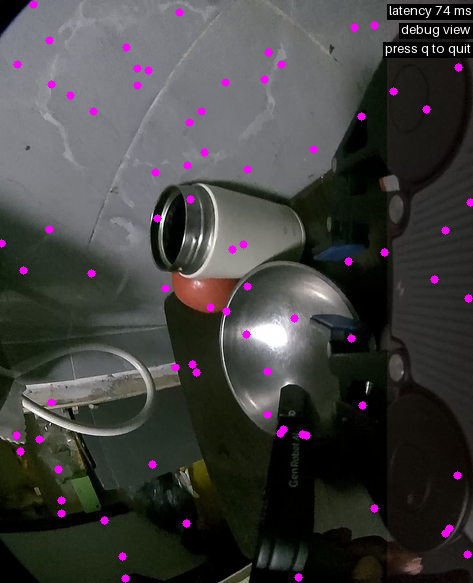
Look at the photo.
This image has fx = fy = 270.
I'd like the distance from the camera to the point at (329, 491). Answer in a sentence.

I'd estimate 19.7 cm.

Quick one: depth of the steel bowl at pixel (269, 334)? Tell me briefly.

About 20.1 cm.

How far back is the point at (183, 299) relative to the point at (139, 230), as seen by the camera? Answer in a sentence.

The point at (183, 299) is 3.3 cm farther back.

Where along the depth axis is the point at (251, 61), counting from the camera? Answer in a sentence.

It's 9.7 cm away.

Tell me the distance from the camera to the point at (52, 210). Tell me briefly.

Depth: 14.8 cm.

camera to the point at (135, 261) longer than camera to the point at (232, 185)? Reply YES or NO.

YES

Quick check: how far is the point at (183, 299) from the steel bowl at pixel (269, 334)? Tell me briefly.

Just about 9.4 cm.

